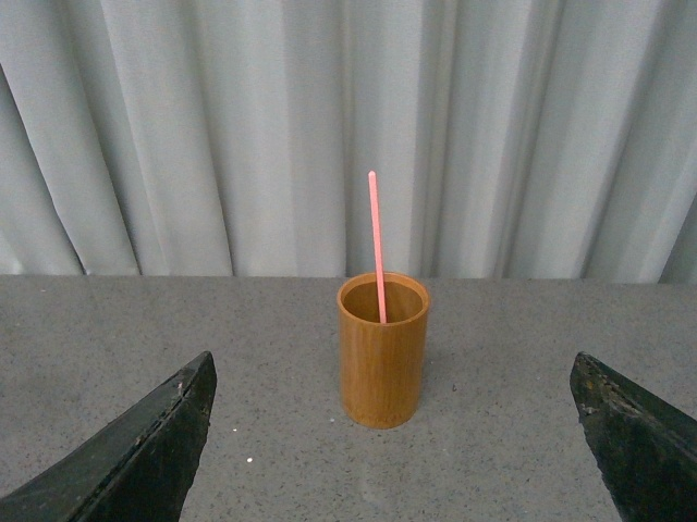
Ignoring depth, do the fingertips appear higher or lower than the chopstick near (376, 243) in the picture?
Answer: The fingertips are lower in the picture.
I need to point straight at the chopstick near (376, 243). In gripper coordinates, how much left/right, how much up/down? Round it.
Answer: Go 2 centimeters right and 12 centimeters down.
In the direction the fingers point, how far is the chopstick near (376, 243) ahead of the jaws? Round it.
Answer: Approx. 29 centimeters.
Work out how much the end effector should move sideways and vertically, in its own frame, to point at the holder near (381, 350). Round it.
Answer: You'd move 2 centimeters right and 17 centimeters down.
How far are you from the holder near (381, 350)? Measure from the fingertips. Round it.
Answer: About 27 centimeters straight-line.
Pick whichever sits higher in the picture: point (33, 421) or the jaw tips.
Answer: In the picture, the jaw tips appear higher than point (33, 421).
